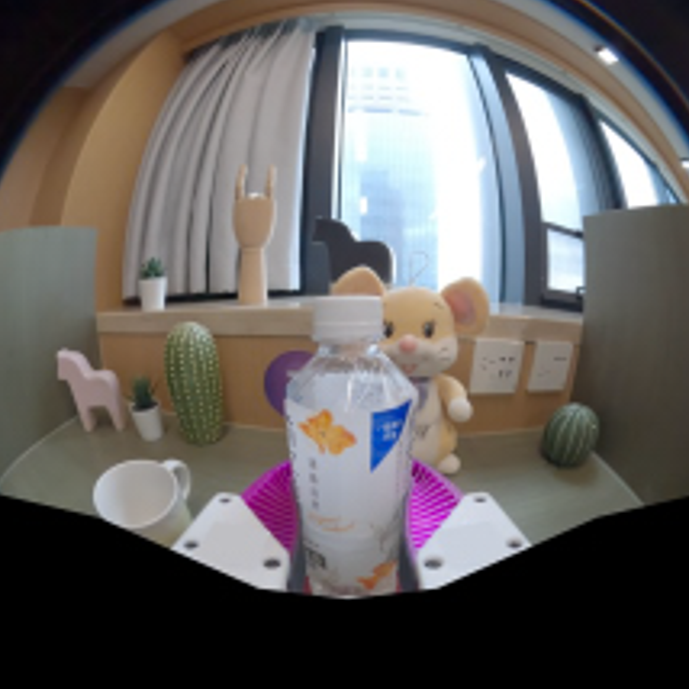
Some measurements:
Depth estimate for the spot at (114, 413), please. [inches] 14.3 in
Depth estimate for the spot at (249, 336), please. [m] 0.418 m
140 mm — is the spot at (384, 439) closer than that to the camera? yes
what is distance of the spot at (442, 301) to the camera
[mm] 314 mm
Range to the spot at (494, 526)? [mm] 70 mm
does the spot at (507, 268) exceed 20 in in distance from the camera yes
